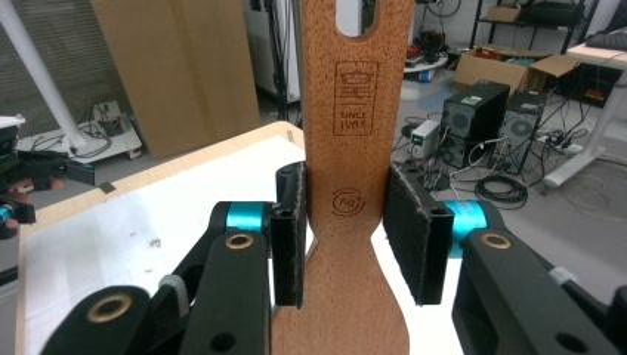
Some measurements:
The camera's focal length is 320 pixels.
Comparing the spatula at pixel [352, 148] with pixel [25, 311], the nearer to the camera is the spatula at pixel [352, 148].
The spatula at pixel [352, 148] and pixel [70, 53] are 283 centimetres apart.
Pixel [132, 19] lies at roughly 162 centimetres from the camera.
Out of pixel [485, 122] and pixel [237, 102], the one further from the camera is pixel [237, 102].
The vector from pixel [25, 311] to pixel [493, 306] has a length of 57 centimetres.
